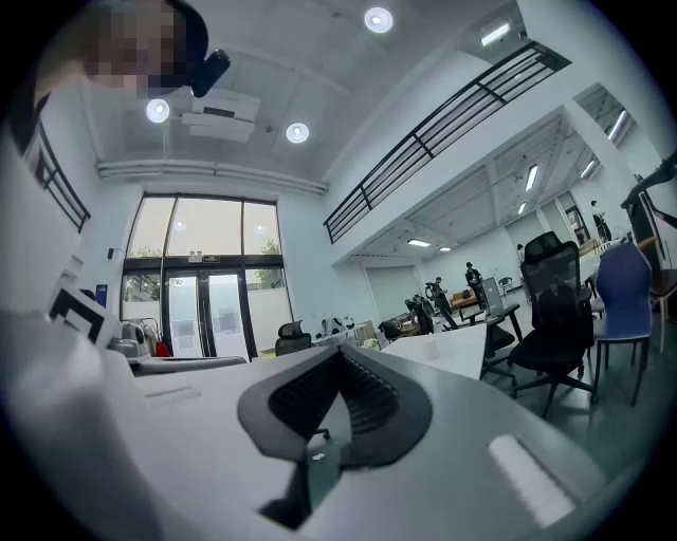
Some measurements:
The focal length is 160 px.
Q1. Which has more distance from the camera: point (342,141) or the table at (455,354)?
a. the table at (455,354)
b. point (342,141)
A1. b

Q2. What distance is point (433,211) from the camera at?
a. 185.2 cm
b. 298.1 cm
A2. b

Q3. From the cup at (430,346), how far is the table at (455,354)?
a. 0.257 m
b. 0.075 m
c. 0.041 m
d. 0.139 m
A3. d

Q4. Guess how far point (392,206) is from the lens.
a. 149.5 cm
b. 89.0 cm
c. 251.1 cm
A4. c

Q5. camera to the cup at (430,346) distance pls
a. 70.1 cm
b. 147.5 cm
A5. a

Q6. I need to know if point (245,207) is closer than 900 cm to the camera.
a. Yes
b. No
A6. a

